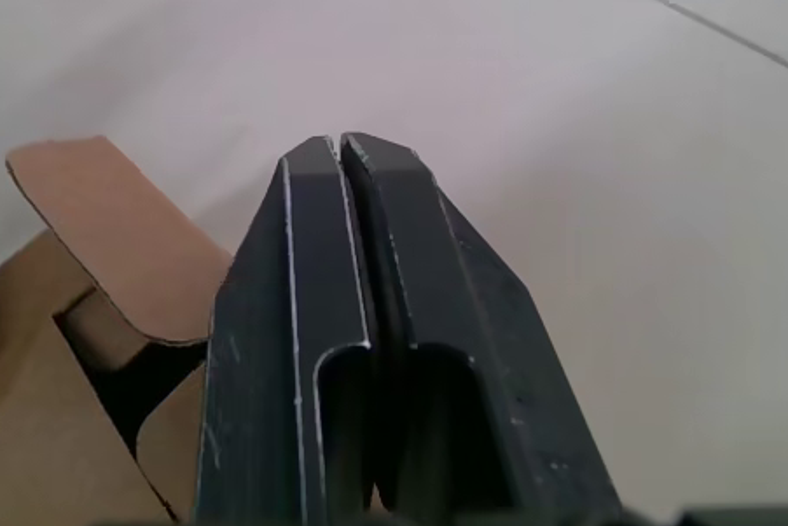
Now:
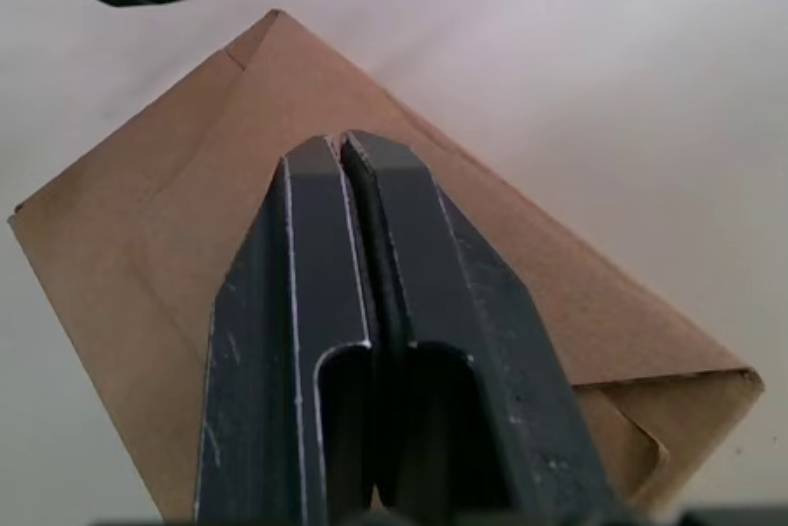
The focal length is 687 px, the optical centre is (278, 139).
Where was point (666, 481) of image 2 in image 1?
on the gripper
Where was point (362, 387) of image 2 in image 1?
on the gripper
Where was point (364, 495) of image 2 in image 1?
on the gripper
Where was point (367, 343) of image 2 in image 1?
on the gripper
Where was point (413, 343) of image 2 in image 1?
on the gripper
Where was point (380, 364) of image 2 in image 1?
on the gripper
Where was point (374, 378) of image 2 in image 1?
on the gripper
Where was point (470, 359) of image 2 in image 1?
on the gripper
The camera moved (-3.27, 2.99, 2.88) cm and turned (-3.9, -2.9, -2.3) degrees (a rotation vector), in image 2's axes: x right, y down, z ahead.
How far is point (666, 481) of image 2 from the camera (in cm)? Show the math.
In image 1: it moves with the camera, so can't triangulate
Depth ~ 7.5 cm
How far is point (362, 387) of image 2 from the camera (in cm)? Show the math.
In image 1: it moves with the camera, so can't triangulate
Depth ~ 6.1 cm
